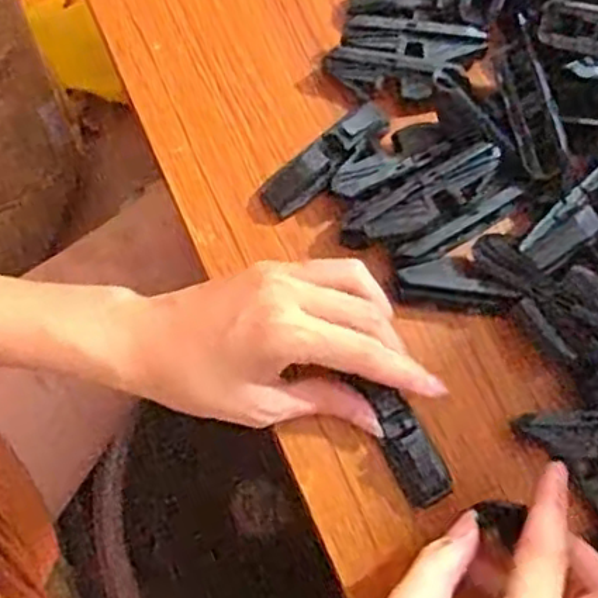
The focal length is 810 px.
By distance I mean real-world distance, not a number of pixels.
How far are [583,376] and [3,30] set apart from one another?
2.070 feet

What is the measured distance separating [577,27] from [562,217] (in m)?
0.094

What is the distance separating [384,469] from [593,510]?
92 millimetres

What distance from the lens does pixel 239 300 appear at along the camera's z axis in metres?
0.336

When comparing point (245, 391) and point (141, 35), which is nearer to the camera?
point (245, 391)

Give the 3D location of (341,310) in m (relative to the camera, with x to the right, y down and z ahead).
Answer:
(0.017, 0.004, 0.339)

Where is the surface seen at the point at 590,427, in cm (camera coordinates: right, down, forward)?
(12.6, 5.5, 36.0)

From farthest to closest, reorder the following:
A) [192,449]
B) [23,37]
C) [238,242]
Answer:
[23,37] > [192,449] > [238,242]

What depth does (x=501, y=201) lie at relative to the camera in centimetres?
38.2

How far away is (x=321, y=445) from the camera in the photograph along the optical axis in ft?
1.224

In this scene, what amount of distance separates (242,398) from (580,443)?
0.149 m

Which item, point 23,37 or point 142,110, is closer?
point 142,110

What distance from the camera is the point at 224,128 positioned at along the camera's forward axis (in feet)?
1.321

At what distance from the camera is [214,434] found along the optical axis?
631 millimetres

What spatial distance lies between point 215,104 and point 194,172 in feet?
0.127

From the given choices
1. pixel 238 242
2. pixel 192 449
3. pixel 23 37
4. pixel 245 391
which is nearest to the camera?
pixel 245 391

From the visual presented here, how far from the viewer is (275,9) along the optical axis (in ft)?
1.380

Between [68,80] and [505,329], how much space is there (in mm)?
785

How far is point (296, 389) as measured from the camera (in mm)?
354

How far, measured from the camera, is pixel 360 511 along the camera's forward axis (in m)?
0.368

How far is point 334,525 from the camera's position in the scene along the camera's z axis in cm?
36.7

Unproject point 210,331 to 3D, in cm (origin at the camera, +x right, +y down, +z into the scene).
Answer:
(-3.6, 1.3, 33.3)
